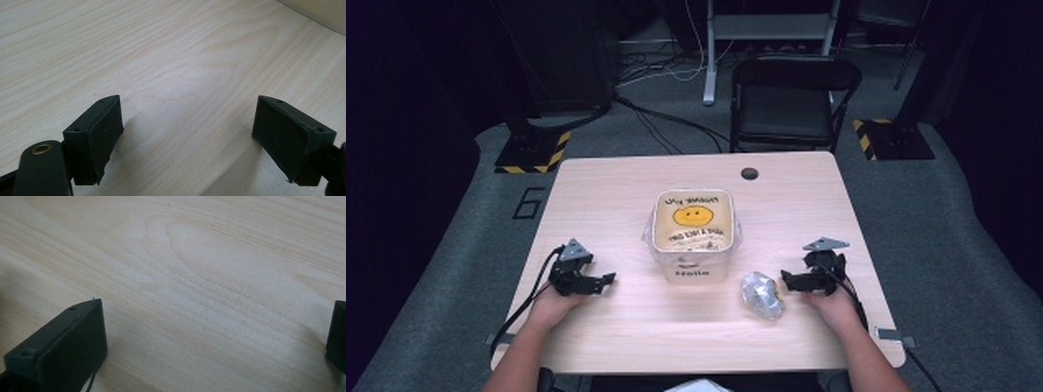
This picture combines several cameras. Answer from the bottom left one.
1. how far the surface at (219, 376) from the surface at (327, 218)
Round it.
4 inches
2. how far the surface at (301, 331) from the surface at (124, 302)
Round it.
3 inches
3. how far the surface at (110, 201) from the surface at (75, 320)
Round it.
4 inches
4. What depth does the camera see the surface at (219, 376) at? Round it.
4 inches
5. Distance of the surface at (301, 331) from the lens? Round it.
4 inches
